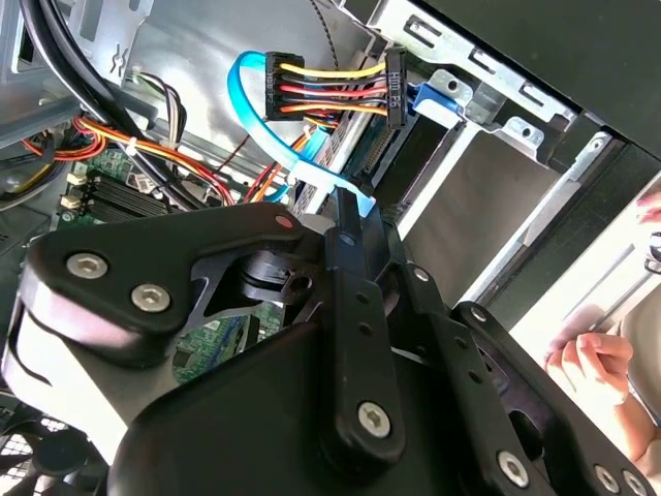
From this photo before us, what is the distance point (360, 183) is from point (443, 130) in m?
0.040

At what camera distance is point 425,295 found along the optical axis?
11.4 cm

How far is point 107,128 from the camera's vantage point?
0.208 m

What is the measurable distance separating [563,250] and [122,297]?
0.163 metres

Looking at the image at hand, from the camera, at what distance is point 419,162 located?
0.555ft

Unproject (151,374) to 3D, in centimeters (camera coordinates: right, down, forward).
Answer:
(-3.1, 2.2, 7.0)

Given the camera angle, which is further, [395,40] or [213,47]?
[213,47]

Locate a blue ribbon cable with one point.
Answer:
[271,133]

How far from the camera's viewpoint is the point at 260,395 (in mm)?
66

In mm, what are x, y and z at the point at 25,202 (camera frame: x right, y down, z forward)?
(-244, -35, 325)

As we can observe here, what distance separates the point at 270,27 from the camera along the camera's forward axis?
0.277 metres

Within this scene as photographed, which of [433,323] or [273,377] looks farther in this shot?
[433,323]

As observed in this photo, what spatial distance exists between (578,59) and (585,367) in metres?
0.362

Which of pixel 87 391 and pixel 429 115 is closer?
pixel 87 391

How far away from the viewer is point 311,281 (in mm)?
111

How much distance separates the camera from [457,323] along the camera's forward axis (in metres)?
0.100

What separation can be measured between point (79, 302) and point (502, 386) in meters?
0.096

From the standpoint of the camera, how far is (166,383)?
0.069 m
